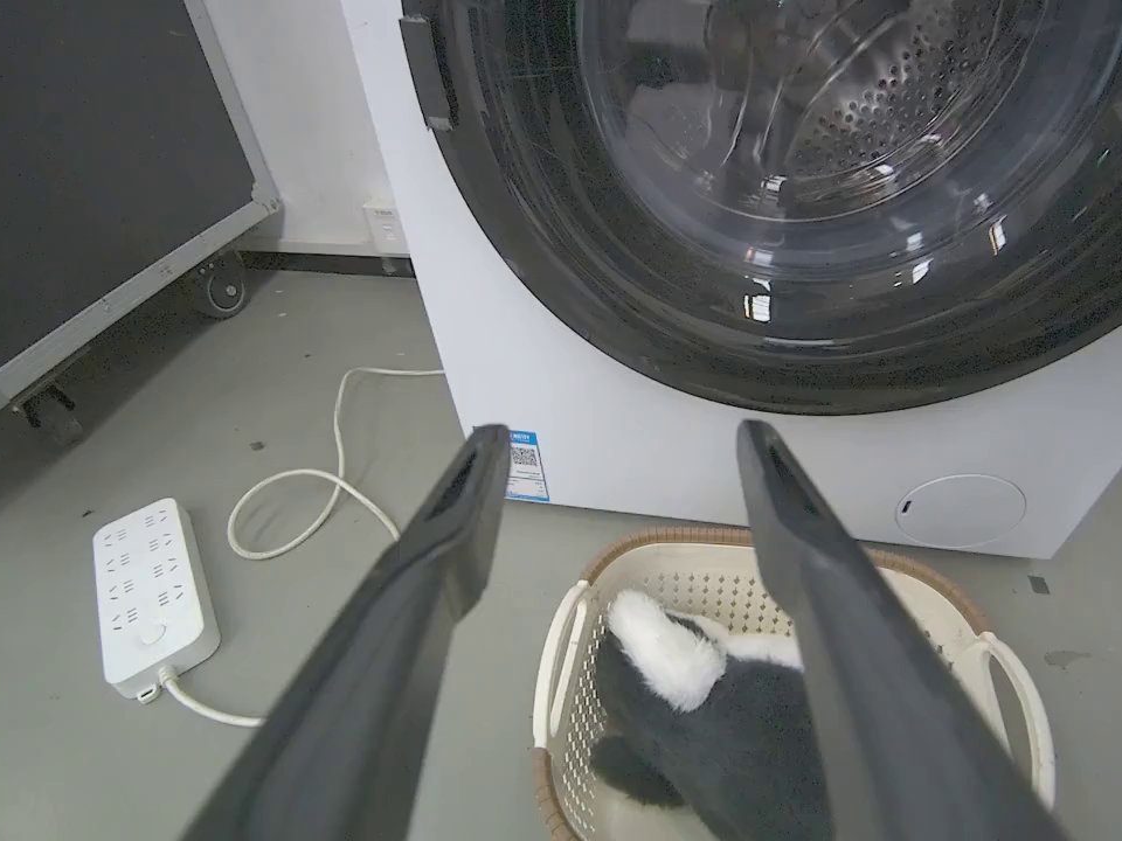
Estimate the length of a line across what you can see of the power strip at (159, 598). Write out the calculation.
Physical size ≈ 10.9 cm
Edge pixels: (98, 614), (207, 586)
Size in the image = √((207 − 98)² + (614 − 586)²) = 113 px
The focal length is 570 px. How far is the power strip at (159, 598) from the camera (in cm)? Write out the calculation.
Depth = focal length × physical size ÷ size in the image = 570 × 10.9 ÷ 113 = 55.0 cm
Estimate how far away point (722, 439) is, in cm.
53.5
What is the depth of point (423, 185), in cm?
41.7
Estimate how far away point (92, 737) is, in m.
0.500
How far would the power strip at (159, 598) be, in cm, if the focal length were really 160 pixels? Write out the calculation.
Depth = focal length × physical size ÷ size in the image = 160 × 10.9 ÷ 113 = 15.4 cm
